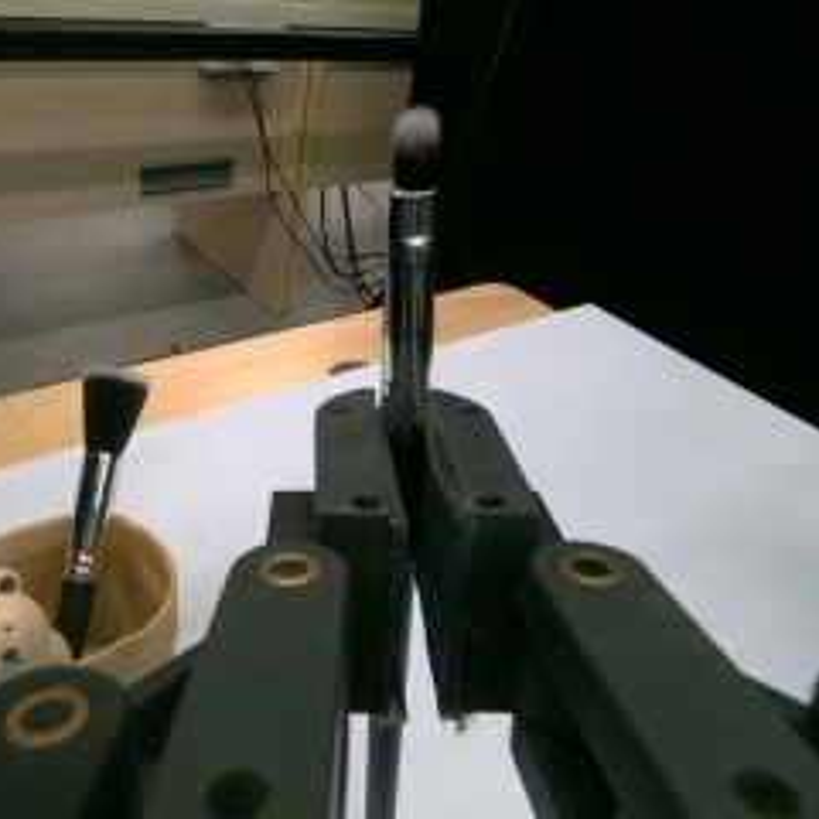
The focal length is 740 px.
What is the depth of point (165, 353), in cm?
166.2
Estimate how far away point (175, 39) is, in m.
1.12
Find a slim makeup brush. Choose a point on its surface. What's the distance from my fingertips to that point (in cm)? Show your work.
Where the fingertips would meet: at (384, 458), depth: about 11.4 cm
Slim makeup brush: at (117, 387), depth: about 26.3 cm
Ahead = object depth - fingertip depth = 26.3 - 11.4 = 14.9 cm
Right of the fingertips: about -8.2 cm
Down from the fingertips: about -1.5 cm
Total distance = sqrt(ahead^2 + right^2 + down^2) = sqrt(14.9^2 + (-8.2)^2 + (-1.5)^2) = 17.1 cm
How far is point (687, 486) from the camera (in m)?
0.46
